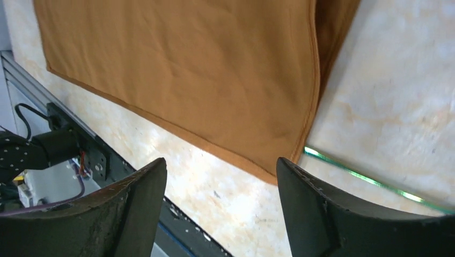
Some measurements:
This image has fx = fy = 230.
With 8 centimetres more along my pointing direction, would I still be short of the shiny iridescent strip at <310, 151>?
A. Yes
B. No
B
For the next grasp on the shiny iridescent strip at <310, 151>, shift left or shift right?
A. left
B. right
B
